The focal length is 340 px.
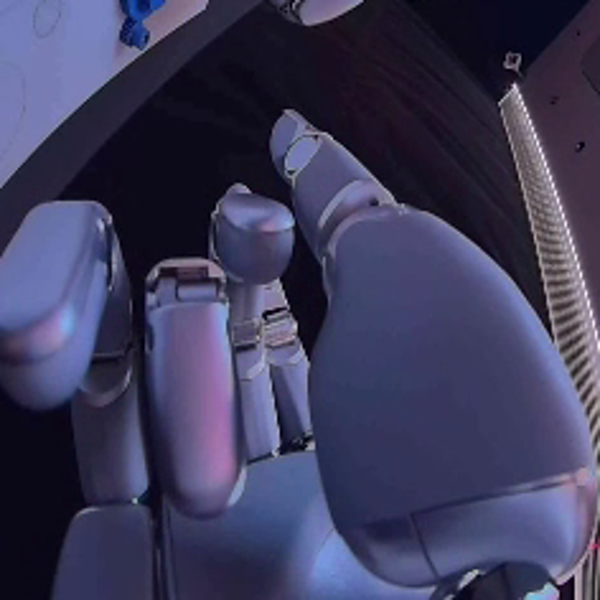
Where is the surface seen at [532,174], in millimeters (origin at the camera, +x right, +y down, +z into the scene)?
(1585, -661, 1917)

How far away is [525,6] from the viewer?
1.876 m

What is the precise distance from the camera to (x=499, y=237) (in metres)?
1.522

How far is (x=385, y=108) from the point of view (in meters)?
1.310

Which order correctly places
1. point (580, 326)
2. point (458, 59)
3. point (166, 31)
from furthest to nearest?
point (458, 59), point (580, 326), point (166, 31)

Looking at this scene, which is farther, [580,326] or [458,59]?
[458,59]

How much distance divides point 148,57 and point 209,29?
0.189 m

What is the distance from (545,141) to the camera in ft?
6.152

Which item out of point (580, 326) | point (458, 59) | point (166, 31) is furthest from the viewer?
point (458, 59)

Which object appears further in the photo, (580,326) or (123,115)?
(580,326)

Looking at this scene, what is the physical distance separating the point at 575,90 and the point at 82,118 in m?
2.748

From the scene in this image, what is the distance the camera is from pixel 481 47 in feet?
7.073

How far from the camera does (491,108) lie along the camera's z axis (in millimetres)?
2262

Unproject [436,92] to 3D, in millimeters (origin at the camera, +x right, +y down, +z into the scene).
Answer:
(770, -943, 1696)

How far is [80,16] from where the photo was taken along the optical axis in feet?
0.603

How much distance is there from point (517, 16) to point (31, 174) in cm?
307.6

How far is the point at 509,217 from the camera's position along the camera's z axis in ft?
5.495

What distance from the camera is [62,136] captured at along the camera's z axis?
26.7 centimetres

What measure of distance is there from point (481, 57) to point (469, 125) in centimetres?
91.7

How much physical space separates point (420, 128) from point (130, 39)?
1.464m

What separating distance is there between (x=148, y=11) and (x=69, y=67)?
7.8 centimetres

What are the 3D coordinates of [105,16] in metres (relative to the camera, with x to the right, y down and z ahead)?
(-0.160, -0.172, 0.210)
